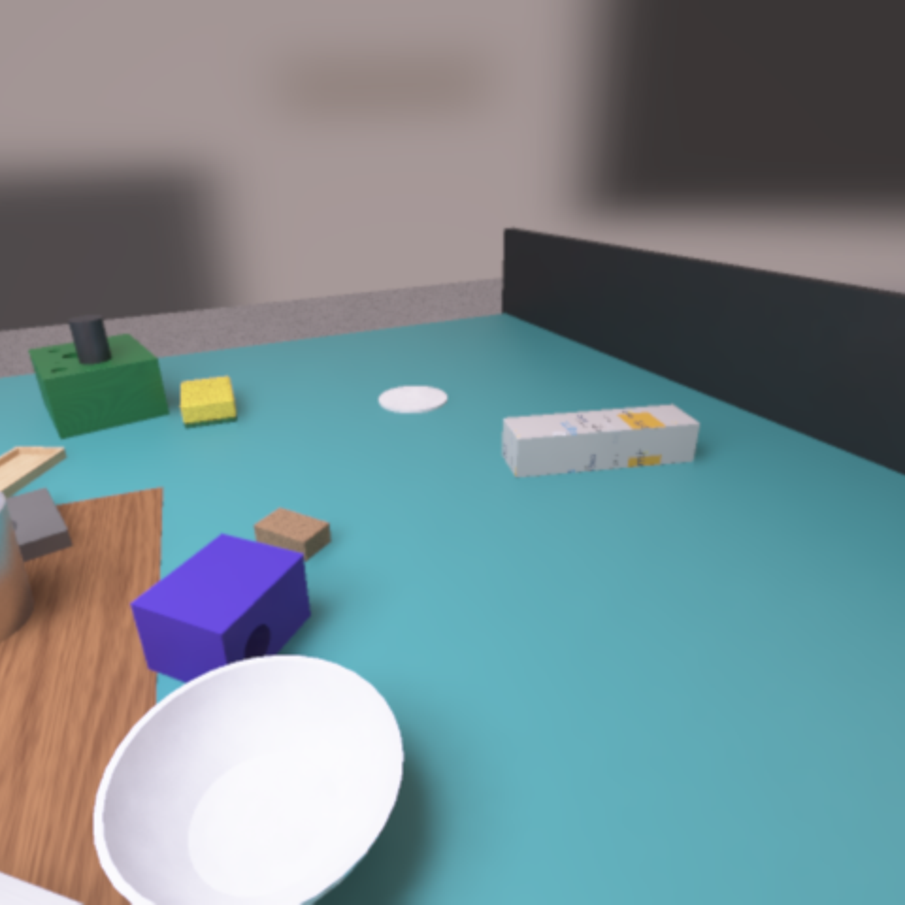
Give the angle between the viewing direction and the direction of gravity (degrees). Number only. 65
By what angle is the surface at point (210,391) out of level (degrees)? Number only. 0
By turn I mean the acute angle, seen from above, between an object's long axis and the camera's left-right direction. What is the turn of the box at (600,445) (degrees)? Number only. 11
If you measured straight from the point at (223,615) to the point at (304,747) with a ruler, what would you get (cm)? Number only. 8.5
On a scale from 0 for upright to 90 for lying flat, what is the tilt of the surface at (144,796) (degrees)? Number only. 35
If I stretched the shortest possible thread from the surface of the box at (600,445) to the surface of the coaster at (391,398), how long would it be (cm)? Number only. 14.9
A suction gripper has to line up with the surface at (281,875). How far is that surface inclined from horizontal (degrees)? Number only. 5
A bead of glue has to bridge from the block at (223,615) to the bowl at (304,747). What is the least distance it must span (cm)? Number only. 1.6
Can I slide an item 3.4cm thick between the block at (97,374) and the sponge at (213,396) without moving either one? No.
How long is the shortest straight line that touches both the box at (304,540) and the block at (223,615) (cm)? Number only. 5.2
